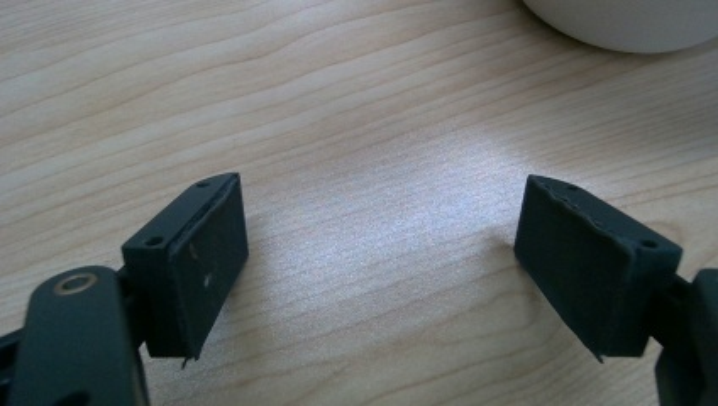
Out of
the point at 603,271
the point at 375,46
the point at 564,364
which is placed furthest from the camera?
the point at 375,46

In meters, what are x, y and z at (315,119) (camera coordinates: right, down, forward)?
(-0.015, -0.029, 0.125)

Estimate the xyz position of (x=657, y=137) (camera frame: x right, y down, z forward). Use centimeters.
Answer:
(10.2, -2.2, 12.5)

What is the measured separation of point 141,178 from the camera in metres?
0.115

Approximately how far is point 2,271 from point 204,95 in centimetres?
7.7

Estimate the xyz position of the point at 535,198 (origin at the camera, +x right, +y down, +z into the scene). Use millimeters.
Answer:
(40, -1, 84)

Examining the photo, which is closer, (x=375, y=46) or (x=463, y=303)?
(x=463, y=303)

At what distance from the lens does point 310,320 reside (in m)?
0.098

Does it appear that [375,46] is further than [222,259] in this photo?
Yes

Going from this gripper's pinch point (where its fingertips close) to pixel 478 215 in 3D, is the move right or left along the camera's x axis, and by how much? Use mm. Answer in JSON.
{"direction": "right", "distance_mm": 31}

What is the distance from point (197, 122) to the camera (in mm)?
124

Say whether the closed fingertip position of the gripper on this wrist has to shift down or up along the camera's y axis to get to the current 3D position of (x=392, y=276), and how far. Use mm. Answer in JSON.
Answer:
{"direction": "down", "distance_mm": 25}

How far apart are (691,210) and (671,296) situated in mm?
75

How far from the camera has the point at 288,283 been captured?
0.102 m

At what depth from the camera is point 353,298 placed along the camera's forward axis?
10.1 centimetres

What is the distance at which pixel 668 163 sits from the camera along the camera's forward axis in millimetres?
121

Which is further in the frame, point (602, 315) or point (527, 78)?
point (527, 78)

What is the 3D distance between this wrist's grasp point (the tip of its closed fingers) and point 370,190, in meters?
0.007

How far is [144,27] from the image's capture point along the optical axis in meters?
0.142

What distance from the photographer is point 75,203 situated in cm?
11.1

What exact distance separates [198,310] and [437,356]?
0.196 ft

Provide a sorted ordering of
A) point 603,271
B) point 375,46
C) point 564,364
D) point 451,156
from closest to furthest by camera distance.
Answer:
point 603,271
point 564,364
point 451,156
point 375,46

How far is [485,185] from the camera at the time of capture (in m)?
0.116

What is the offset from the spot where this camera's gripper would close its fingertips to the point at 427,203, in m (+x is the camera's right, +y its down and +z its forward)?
(0.016, 0.005, 0.005)

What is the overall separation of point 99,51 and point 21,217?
0.067 meters

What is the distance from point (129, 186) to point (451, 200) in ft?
0.327

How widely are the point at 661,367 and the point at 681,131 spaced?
104 millimetres
